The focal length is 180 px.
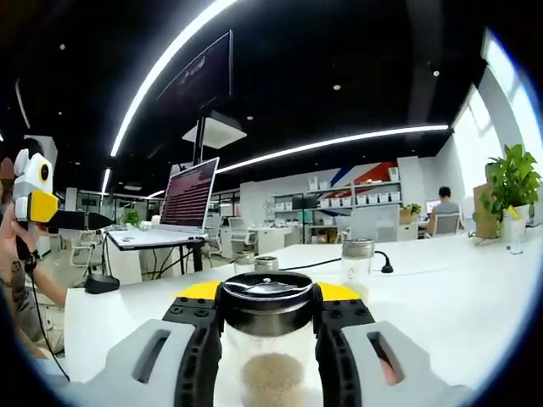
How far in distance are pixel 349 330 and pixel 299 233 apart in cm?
451.9

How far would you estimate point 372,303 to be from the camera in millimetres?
245

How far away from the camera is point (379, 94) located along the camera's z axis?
2.190 m

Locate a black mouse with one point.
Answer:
(103,282)

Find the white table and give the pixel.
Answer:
[458,305]

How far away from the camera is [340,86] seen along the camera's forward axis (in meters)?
1.873

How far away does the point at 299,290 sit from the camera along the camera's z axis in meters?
0.087

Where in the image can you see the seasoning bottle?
[267, 374]

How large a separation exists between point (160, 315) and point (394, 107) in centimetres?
392.8

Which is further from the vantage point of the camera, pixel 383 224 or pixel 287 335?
pixel 383 224

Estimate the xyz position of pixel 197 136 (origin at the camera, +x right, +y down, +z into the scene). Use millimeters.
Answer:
(-308, -278, 675)

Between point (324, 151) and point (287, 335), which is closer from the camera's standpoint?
point (287, 335)

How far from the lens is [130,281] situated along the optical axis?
4.163 ft

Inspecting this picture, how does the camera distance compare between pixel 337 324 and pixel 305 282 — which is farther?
pixel 305 282

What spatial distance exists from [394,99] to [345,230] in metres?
2.665

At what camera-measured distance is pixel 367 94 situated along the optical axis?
225.9cm

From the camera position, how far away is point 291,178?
5.664 meters

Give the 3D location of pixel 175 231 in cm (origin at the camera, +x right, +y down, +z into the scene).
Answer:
(-33.2, 9.9, 55.8)

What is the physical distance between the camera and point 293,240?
164.75 inches

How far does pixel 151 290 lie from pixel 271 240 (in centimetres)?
327.2
